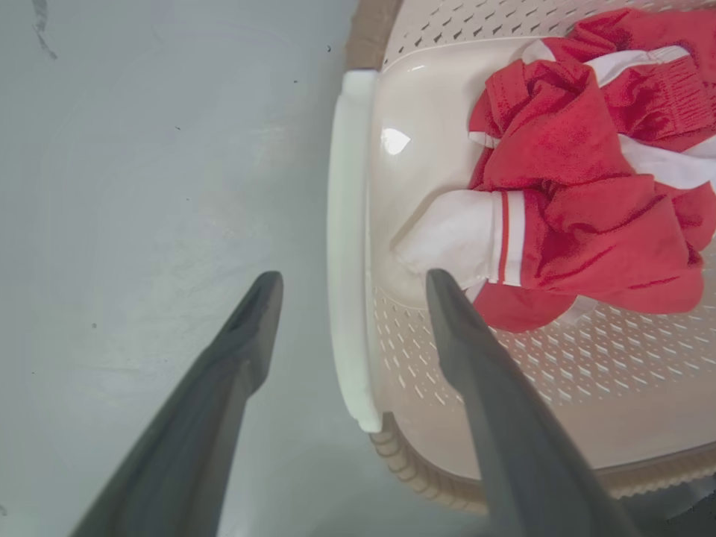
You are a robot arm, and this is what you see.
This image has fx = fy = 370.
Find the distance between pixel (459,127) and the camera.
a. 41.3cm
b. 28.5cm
b. 28.5cm
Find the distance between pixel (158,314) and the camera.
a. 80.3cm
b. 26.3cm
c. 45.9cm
b. 26.3cm
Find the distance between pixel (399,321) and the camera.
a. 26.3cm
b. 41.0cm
a. 26.3cm
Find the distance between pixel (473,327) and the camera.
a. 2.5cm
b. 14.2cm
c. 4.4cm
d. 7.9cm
d. 7.9cm
